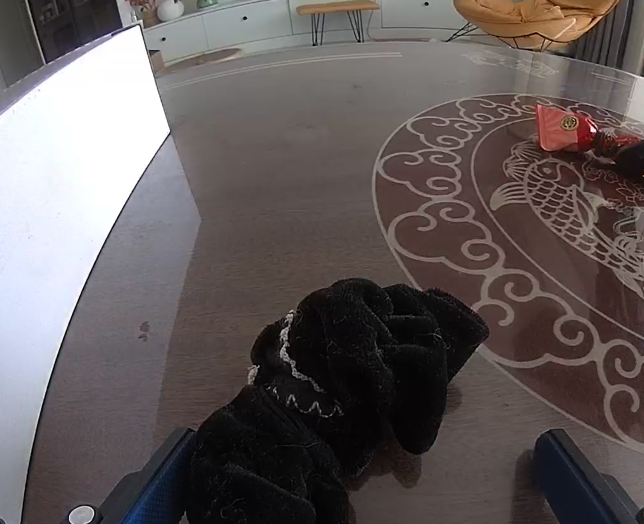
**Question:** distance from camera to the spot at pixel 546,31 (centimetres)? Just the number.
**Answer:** 132.2

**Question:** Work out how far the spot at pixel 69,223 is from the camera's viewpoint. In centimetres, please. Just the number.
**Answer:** 17.5

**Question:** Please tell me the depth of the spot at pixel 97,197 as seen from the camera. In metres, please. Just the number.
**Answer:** 0.204

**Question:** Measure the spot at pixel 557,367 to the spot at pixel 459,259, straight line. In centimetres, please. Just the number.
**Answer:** 6.6

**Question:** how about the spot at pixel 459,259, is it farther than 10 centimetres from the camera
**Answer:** yes

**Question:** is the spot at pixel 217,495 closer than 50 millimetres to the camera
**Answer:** no

